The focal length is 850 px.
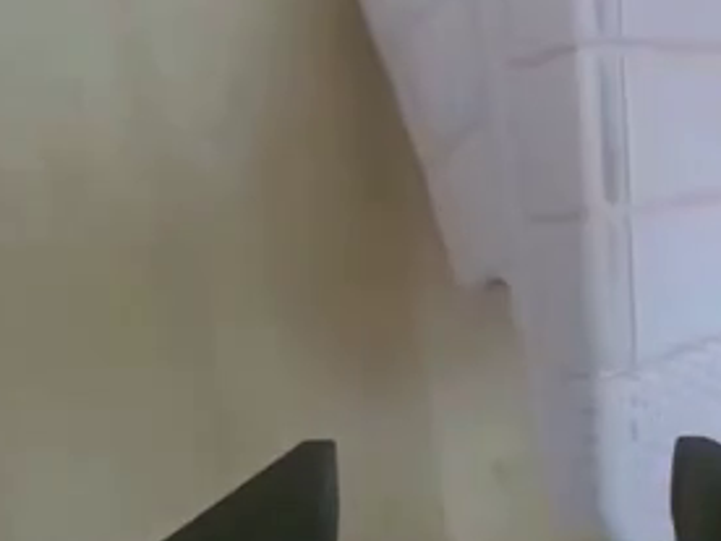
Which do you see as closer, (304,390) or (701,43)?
(701,43)

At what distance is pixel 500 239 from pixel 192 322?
7.2 cm

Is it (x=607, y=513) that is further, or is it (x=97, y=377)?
(x=97, y=377)

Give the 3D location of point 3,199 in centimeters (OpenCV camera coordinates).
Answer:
(-6.4, -1.2, 16.2)

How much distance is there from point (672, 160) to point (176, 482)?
0.120 metres

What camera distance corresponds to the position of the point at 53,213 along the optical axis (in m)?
0.166

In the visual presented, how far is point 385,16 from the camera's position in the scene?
6.43 inches

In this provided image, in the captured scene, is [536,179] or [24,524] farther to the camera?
[24,524]

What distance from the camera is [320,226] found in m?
0.189

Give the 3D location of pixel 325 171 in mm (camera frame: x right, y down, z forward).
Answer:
(-7, -21, 188)

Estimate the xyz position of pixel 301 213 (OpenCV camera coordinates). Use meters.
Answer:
(-0.012, -0.012, 0.187)

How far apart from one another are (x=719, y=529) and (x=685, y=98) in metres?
0.070

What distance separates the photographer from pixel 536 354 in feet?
0.447

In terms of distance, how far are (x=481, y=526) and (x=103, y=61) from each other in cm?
14.4

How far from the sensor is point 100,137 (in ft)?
0.551

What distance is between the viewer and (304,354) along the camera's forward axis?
0.192 metres

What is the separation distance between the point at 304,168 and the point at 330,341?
3.9 centimetres

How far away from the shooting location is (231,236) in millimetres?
181

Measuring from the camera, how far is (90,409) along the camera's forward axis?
0.570 feet

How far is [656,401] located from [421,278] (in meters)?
0.078

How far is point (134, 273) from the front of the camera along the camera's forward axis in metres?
0.174
